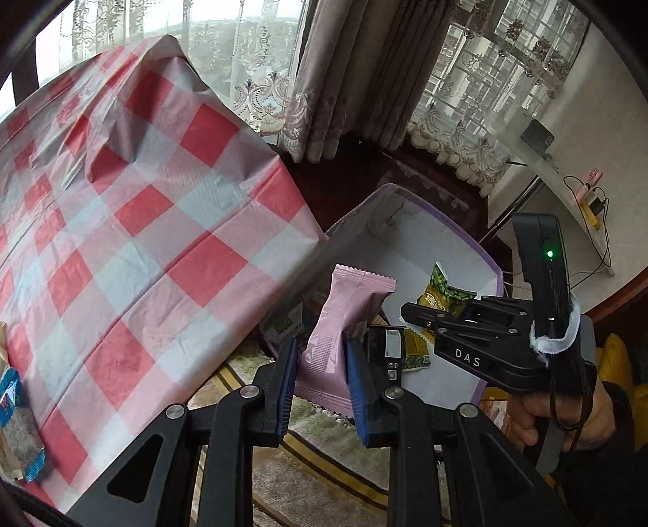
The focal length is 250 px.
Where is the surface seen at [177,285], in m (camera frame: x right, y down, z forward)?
(-0.117, 0.004, 0.182)

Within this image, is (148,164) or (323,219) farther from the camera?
(323,219)

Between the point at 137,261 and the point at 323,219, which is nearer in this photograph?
the point at 137,261

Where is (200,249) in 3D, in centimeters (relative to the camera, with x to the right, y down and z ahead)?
(-10.5, -2.7, 20.2)

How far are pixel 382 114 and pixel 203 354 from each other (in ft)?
5.25

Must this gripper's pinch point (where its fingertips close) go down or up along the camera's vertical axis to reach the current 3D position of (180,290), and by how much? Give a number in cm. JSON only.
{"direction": "up", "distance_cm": 2.7}

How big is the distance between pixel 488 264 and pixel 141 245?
0.47 metres

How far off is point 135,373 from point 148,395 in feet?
0.07

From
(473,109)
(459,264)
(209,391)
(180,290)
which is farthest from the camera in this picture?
(473,109)

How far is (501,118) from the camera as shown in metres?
0.50

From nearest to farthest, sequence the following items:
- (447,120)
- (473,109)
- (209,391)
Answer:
(209,391), (473,109), (447,120)

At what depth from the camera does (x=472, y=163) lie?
4.207 ft

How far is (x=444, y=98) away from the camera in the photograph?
43.64 inches

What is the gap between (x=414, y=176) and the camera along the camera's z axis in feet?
5.27

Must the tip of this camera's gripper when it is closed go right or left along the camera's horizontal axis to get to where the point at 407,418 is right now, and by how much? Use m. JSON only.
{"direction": "right", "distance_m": 0.026}

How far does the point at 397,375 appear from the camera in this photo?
307 millimetres

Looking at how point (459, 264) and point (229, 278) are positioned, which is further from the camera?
point (459, 264)

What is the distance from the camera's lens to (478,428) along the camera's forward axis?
5.5cm

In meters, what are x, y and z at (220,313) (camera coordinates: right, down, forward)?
(-0.076, 0.025, 0.179)

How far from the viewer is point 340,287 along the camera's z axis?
0.15m

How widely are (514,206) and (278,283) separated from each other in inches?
42.56

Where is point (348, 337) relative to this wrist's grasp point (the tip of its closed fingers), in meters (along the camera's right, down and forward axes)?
(0.015, -0.006, -0.009)

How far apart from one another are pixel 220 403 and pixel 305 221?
0.19 metres

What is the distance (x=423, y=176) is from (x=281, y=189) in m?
1.72

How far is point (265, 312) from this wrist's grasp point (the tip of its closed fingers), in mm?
80

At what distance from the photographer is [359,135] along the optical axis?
4.747 ft

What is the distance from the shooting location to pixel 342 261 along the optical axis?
401mm
